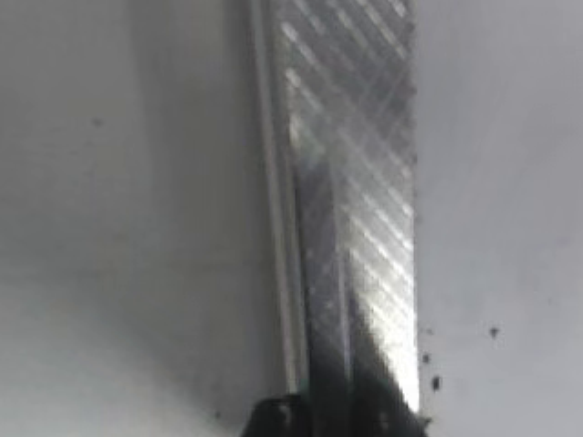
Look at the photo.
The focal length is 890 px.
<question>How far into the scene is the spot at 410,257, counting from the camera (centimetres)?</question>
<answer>Roughly 11.1cm.</answer>
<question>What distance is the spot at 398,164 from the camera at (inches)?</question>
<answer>Roughly 4.2in.</answer>
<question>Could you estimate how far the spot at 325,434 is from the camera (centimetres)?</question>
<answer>Roughly 11.2cm.</answer>
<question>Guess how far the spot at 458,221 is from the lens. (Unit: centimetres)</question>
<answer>Roughly 11.5cm.</answer>
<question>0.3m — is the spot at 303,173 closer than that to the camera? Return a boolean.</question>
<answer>True</answer>
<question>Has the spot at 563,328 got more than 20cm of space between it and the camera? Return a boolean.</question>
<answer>False</answer>
